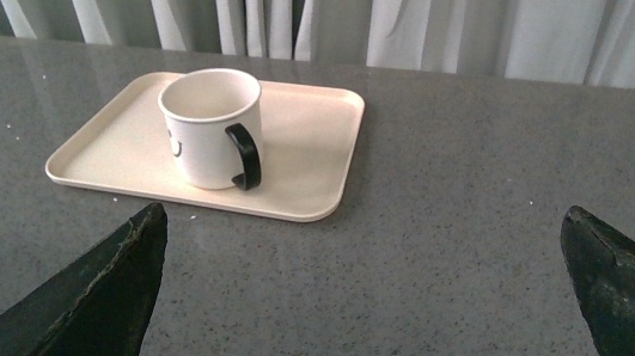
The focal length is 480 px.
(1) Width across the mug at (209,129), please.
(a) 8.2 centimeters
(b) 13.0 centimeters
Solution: a
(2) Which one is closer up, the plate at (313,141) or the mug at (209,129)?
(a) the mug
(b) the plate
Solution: a
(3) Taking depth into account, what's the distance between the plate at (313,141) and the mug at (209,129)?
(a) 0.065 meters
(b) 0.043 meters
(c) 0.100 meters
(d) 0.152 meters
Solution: d
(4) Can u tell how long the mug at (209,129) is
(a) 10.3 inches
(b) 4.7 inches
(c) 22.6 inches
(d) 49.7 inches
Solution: b
